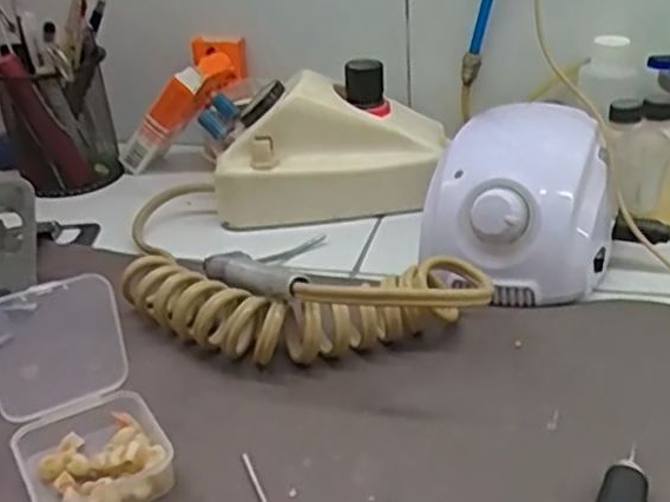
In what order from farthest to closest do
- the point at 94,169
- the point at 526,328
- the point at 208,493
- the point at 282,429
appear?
the point at 94,169
the point at 526,328
the point at 282,429
the point at 208,493

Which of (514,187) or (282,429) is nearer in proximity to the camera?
(282,429)

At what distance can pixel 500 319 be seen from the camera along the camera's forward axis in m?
0.40

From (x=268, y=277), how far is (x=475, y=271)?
0.11 meters

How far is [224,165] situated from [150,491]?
0.26m

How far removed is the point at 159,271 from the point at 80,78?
0.792ft

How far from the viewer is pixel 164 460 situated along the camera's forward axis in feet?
1.05

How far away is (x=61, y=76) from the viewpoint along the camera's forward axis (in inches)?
22.29

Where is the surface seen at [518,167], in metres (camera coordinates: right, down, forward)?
(0.106, -0.048, 0.437)

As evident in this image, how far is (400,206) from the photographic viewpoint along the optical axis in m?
0.53

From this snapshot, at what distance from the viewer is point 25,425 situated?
1.078ft

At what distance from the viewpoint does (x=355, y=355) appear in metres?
0.39

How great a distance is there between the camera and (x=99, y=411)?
34.8 cm

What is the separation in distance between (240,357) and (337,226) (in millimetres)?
156

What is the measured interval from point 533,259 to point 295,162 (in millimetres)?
185

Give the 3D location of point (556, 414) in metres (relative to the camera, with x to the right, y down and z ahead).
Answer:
(0.101, 0.075, 0.345)

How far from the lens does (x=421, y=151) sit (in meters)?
0.52

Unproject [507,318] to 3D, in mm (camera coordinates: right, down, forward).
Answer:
(92, 36, 402)

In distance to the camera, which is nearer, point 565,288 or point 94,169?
point 565,288

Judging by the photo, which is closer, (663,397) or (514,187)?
(663,397)

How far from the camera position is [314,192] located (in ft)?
1.71

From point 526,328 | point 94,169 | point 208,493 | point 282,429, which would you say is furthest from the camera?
point 94,169

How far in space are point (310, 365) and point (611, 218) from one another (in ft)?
0.64
